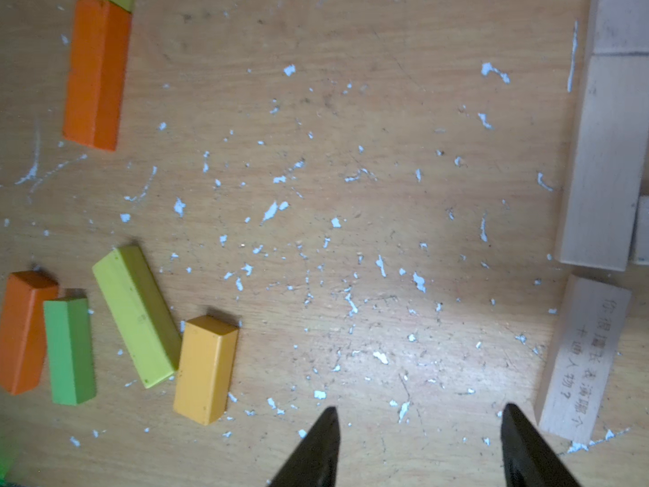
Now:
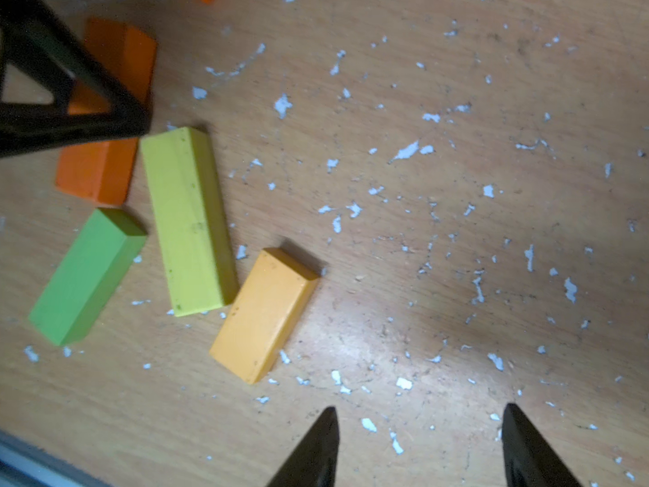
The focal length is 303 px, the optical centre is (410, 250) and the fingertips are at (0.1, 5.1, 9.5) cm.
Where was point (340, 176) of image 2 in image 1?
[231, 246]
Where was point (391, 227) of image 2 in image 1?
[276, 274]
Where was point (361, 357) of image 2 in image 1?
[284, 382]
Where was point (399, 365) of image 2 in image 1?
[312, 381]
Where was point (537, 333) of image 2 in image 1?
[404, 325]
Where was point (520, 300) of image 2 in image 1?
[384, 302]
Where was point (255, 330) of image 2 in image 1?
[198, 384]
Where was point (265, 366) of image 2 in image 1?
[215, 409]
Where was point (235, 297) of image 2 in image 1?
[178, 362]
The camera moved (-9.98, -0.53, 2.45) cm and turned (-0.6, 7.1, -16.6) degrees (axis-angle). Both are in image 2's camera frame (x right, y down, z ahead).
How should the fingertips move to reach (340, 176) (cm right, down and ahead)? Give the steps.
In image 1: (231, 246)
Lens distortion: small
Corrected for the turn = (231, 246) rotated by (0.6, -7.1, 16.6) degrees = (187, 181)
Parallax in x = 187 - 340 = -153 px
Pixels from centre = 187 - 410 = -223 px
Depth = (focal length · move right - pixels from centre · move ahead) / parallax = (303 · (-9.98) - (-223) · 2.45) / (-153) = (-3023.94 - (-546.35)) / (-153) = -2477.59 / (-153) = 16.2 cm
Right of the camera ≈ -3.8 cm
Down from the camera ≈ -3.7 cm
From the fingertips = (right, down, depth) - fingertips = (-3.8, -3.7, 16.2) - (0.1, 5.1, 9.5) = (-3.9, -8.8, 6.7) cm
Between the fingers? no
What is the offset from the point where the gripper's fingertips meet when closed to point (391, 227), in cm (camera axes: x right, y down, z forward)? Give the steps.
In image 1: (276, 274)
Lens distortion: small
Corrected for the turn = (276, 274) rotated by (0.6, -7.1, 16.6) degrees = (228, 225)
Parallax in x = 228 - 391 = -163 px
Pixels from centre = 228 - 410 = -182 px
Depth = (focal length · move right - pixels from centre · move ahead) / parallax = (303 · (-9.98) - (-182) · 2.45) / (-163) = (-3023.94 - (-445.9)) / (-163) = -2578.04 / (-163) = 15.8 cm
Right of the camera = (x - centre x) · depth / focal length = (391 - 410) · 15.8 / 303 = -1.0 cm
Down from the camera = (y - centre y) · depth / focal length = (227 - 250) · 15.8 / 303 = -1.2 cm
From the fingertips = (right, down, depth) - fingertips = (-1.0, -1.2, 15.8) - (0.1, 5.1, 9.5) = (-1.1, -6.3, 6.3) cm
Between the fingers? no
